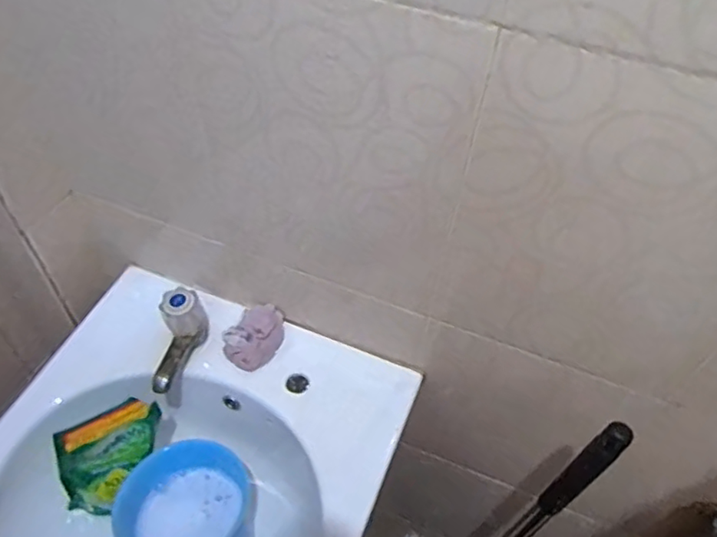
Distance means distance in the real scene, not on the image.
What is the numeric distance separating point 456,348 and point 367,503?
0.190m

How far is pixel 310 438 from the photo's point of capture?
2.171 feet

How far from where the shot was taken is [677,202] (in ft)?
1.358

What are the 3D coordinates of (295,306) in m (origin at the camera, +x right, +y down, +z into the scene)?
(-0.077, 0.047, 0.714)

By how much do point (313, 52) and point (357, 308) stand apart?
31.7cm

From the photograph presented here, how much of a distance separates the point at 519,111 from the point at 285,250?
0.315 m

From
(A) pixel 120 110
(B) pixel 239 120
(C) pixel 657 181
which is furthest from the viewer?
(A) pixel 120 110

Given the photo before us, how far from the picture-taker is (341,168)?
515 mm

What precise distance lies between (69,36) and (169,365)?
355mm

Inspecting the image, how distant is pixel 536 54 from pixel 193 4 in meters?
0.268

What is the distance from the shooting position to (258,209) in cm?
60.3

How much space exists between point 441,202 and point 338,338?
11.32 inches

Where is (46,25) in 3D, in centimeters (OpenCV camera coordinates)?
(-29.0, -22.6, 53.8)

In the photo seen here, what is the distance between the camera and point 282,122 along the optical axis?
1.647 feet

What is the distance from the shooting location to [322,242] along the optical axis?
2.012 feet

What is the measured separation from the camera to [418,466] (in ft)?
4.419

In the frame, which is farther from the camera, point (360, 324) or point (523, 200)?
point (360, 324)

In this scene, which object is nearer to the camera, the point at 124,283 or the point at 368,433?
the point at 368,433

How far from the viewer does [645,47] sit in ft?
1.152

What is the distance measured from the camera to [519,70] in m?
0.394

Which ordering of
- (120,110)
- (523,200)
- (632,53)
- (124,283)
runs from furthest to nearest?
(124,283)
(120,110)
(523,200)
(632,53)

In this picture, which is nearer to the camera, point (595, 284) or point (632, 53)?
point (632, 53)

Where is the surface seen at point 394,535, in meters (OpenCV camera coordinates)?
(0.084, 0.630, 1.369)
